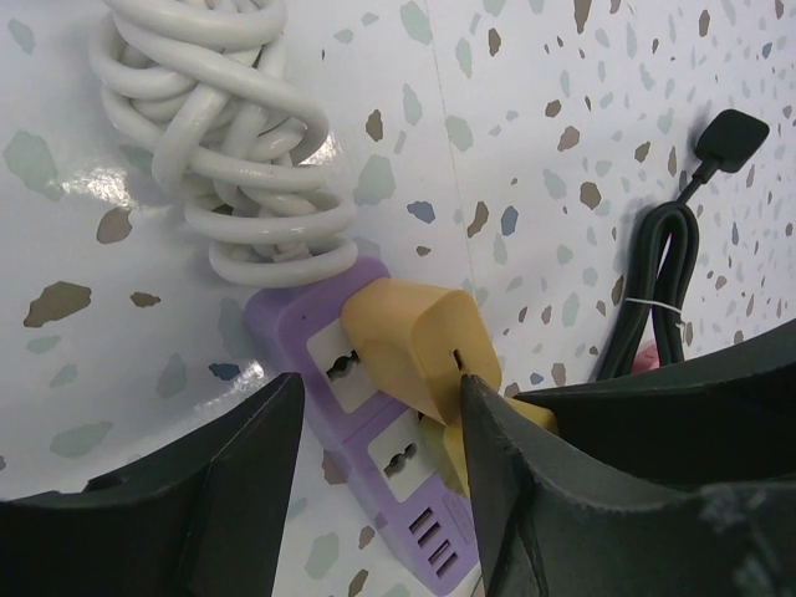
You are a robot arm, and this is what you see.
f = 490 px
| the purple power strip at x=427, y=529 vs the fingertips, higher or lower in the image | lower |
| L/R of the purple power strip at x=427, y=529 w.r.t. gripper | right |
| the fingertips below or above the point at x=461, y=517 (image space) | above |
